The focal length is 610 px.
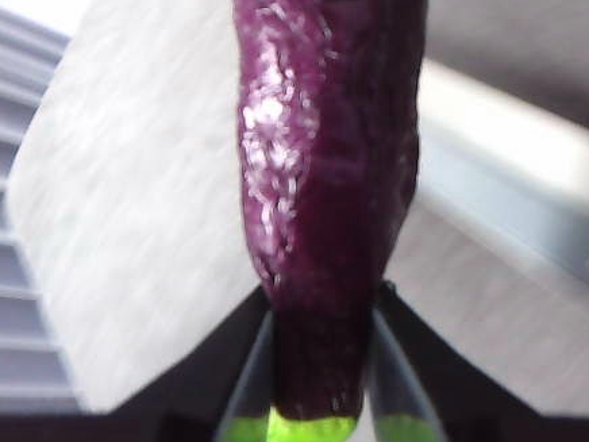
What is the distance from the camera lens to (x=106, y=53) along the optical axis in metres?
0.53

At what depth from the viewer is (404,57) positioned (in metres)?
0.10

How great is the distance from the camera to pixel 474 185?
0.20m

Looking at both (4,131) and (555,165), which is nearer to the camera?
(555,165)

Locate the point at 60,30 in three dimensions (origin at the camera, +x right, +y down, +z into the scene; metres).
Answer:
(-0.462, -0.377, 1.208)

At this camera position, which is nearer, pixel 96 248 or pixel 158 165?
pixel 158 165

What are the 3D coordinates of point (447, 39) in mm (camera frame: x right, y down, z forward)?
(71, -84, 274)

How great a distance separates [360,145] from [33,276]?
1.647 feet

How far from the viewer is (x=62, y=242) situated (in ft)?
1.68

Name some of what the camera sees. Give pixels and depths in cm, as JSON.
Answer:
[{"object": "eggplant", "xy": [326, 127], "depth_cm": 9.7}]

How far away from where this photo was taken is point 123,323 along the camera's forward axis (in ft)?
1.38

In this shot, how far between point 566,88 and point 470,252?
7.4cm

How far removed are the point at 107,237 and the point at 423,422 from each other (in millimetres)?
406

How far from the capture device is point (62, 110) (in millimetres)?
571

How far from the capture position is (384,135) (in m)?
0.10

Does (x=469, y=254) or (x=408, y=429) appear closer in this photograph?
(x=408, y=429)

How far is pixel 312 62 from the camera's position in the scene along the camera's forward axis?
9.4 centimetres

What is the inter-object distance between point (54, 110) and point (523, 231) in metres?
0.51
